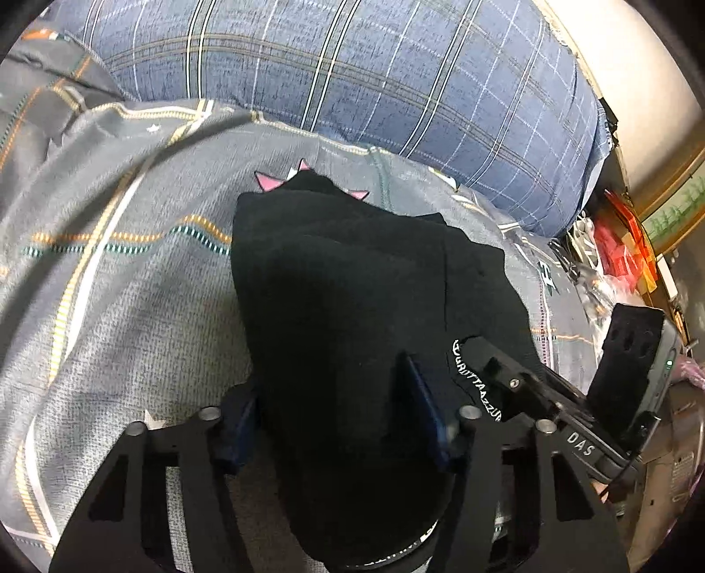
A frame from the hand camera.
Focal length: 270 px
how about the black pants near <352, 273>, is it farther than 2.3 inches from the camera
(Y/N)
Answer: Y.
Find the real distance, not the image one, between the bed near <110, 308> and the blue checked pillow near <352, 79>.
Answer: 13.2 inches.
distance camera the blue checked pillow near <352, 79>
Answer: 10.2 inches.
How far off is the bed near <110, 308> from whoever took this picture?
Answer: 4.0 inches.
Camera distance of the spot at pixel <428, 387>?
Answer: 3.5 inches.
